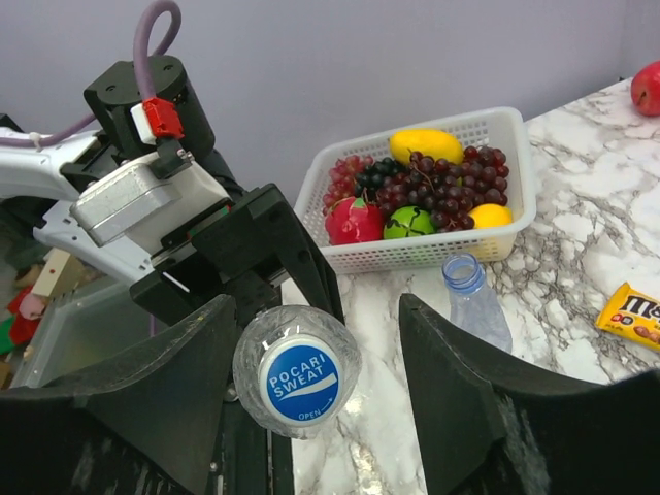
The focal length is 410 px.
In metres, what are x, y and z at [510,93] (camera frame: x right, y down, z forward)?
(0.330, -0.290, 0.744)

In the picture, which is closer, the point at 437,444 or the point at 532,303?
the point at 437,444

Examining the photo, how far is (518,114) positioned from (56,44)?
0.679 m

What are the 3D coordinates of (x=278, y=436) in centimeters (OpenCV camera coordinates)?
(-7.1, 24.8, 53.4)

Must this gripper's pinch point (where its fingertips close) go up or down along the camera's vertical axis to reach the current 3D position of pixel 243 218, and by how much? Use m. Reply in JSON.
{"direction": "up", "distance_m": 0.038}

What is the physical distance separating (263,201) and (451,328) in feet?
0.505

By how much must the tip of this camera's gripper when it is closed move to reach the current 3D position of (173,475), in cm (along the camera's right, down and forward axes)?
(-2.9, 3.0, -6.1)

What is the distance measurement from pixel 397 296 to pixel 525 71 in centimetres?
47.7

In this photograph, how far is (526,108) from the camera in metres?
0.771

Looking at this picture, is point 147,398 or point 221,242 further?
point 221,242

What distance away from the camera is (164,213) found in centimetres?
22.8

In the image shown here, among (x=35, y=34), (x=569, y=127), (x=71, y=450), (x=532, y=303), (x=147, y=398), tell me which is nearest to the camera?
(x=71, y=450)

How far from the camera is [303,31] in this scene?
0.621m

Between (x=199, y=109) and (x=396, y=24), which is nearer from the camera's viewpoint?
(x=199, y=109)

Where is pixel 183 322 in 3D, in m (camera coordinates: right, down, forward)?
(-0.041, 0.020, 0.112)

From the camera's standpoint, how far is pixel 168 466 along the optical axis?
85 millimetres

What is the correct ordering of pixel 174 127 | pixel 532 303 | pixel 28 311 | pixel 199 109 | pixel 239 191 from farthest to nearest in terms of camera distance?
pixel 28 311 → pixel 532 303 → pixel 239 191 → pixel 199 109 → pixel 174 127

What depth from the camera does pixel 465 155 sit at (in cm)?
64.6

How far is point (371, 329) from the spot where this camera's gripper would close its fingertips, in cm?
44.9

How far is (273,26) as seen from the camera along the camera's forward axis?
0.609m

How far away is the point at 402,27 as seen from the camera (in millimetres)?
638

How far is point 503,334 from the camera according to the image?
397mm

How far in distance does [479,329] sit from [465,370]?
32.2 centimetres

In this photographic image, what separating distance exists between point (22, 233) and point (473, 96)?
729mm

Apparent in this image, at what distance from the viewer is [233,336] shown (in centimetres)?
14.1

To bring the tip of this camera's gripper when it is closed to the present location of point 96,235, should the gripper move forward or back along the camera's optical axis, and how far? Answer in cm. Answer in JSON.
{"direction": "forward", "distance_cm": 3.9}

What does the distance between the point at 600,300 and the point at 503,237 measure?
0.440 ft
